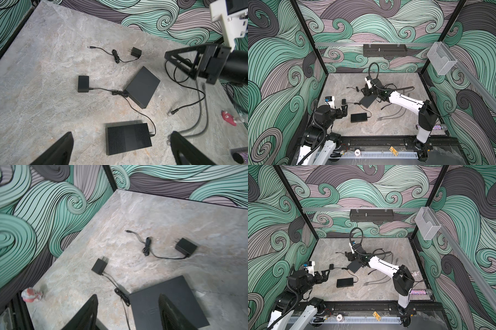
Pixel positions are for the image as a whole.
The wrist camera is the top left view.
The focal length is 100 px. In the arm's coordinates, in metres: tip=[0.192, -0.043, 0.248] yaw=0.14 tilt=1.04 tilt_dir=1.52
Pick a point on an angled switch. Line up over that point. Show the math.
Angled switch: at (142, 87)
Spot straight below the gripper: (94, 140)
Error right in the picture ≈ 0.169 m
Error up in the picture ≈ 0.176 m
Picture right, in the arm's axes = (cos(yaw), sin(yaw)) = (cos(0.14), sin(0.14)) = (0.990, 0.140)
Picture up, in the arm's axes = (-sin(yaw), cos(yaw)) = (-0.140, 0.990)
Move = error right * picture right + error up * picture up = 0.169 * (0.990, 0.140) + 0.176 * (-0.140, 0.990) = (0.143, 0.198) m
Goal = tip + move = (0.192, -0.043) + (0.143, 0.198) = (0.335, 0.155) m
Length of the move = sqrt(0.143^2 + 0.198^2) = 0.244 m
Lined up before the move (within 0.02 m)? 0.244 >= 0.02, so no
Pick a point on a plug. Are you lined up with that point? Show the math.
Plug: at (91, 47)
Spot straight below the gripper: (94, 140)
Error right in the picture ≈ -0.058 m
Error up in the picture ≈ 0.337 m
Picture right, in the arm's axes = (cos(yaw), sin(yaw)) = (cos(0.14), sin(0.14)) = (0.990, 0.140)
Picture up, in the arm's axes = (-sin(yaw), cos(yaw)) = (-0.140, 0.990)
Move = error right * picture right + error up * picture up = -0.058 * (0.990, 0.140) + 0.337 * (-0.140, 0.990) = (-0.105, 0.326) m
Goal = tip + move = (0.192, -0.043) + (-0.105, 0.326) = (0.087, 0.283) m
Length of the move = sqrt((-0.105)^2 + 0.326^2) = 0.342 m
Lined up (within 0.02 m)? 0.342 >= 0.02, so no
